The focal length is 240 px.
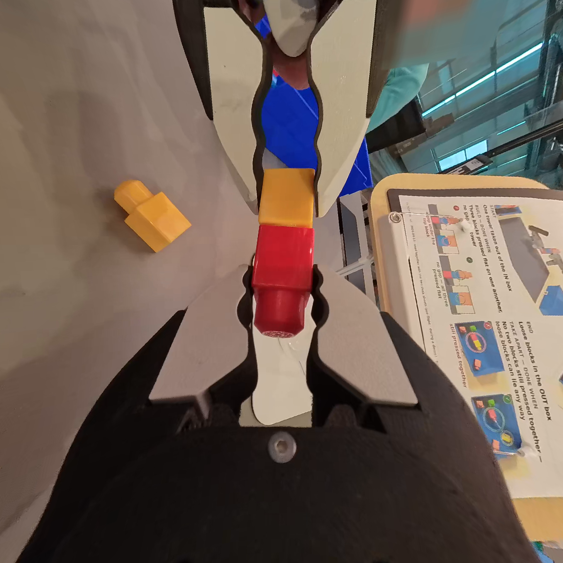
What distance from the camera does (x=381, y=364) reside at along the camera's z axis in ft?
0.24

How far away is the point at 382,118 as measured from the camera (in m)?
1.04

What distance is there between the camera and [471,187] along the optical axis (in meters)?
0.28

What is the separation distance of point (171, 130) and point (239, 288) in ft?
0.86

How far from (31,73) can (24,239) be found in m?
0.14

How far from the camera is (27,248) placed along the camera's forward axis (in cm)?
16.2

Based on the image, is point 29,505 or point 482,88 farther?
point 482,88

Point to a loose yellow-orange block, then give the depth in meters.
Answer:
[152,216], 0.201 meters

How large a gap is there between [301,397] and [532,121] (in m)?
5.72

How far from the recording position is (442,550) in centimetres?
3.8

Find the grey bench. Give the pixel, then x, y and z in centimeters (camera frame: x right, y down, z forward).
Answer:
(76, 122), at (-17.4, -13.5, 20.0)

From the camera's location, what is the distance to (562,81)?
378.2 centimetres

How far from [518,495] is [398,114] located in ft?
5.04

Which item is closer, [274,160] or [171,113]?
[171,113]

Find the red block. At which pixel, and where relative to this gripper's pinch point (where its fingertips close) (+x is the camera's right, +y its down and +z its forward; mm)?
[283,259], offset (1, -4, -21)

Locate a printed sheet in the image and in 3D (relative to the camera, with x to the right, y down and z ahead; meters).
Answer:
(475, 335), at (0.183, 0.051, 0.223)

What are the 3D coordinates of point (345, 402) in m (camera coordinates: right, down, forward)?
(0.018, 0.034, 0.067)

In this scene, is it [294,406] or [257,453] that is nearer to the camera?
[257,453]

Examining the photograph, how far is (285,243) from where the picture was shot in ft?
0.42

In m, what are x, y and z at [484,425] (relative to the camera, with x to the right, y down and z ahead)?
(0.171, 0.122, 0.200)

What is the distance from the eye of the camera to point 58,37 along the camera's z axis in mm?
204
